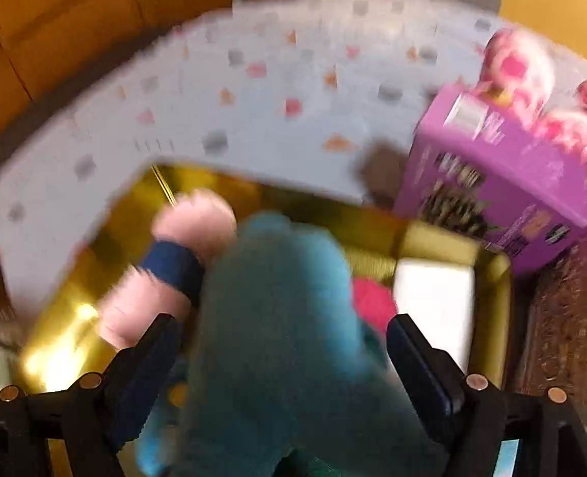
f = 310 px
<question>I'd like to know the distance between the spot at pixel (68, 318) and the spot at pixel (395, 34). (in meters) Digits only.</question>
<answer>0.554</answer>
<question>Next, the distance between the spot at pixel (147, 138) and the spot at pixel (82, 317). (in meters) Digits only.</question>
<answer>0.230</answer>
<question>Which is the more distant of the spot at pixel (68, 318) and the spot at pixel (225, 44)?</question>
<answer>spot at pixel (225, 44)</answer>
